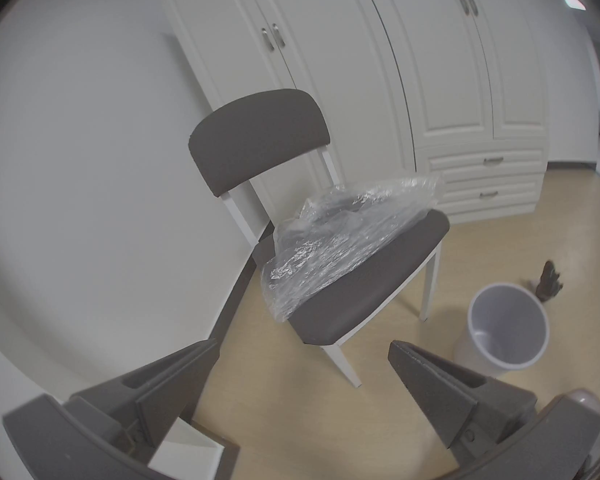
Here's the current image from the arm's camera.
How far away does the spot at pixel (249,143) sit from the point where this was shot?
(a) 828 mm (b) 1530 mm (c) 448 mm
(c)
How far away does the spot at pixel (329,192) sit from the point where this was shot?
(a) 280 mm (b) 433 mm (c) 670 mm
(b)
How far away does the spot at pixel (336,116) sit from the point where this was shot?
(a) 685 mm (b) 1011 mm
(a)
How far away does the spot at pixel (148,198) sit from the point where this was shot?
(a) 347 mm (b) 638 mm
(b)
